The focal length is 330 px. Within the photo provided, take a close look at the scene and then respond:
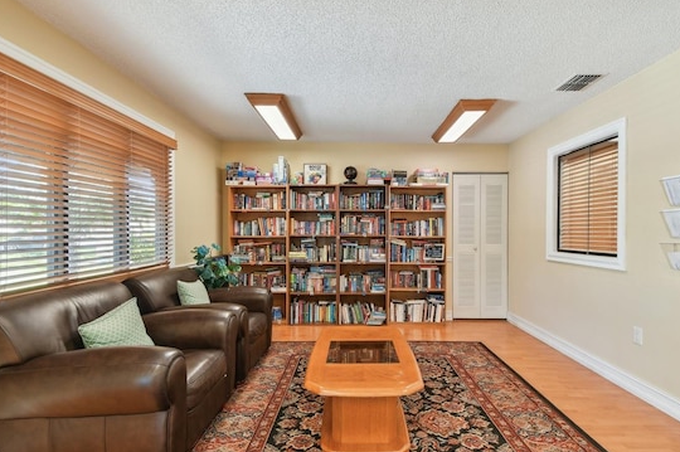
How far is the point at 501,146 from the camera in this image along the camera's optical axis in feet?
15.0

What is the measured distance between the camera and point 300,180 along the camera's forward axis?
14.6 ft

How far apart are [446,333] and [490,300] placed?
1032 millimetres

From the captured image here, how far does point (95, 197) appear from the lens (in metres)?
2.42

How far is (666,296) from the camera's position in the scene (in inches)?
85.6

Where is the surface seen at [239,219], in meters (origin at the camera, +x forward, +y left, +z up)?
(4.69, 1.39, 0.07)

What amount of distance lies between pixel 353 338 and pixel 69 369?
1610mm

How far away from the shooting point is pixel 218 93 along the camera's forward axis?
121 inches

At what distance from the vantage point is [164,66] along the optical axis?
2594mm

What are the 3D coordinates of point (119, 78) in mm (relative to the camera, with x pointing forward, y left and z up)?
(2708, 1707, 1135)

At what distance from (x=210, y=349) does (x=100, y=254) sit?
3.56ft

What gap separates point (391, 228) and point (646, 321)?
2723mm

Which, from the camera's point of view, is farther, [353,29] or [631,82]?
[631,82]

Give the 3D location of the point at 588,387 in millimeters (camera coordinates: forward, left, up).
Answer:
(2458, -1992, -1292)

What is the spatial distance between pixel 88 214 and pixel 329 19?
6.72 feet

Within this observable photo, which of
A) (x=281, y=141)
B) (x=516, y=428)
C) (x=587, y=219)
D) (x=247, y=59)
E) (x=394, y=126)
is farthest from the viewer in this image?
(x=281, y=141)

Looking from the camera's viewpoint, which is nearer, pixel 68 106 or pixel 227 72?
pixel 68 106

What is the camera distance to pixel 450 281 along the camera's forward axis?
4.52 metres

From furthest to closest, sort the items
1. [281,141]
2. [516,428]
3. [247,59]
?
[281,141] > [247,59] > [516,428]

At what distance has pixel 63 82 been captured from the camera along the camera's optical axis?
2187 millimetres

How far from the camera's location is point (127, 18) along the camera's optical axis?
2046 millimetres

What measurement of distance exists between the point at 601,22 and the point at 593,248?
195cm
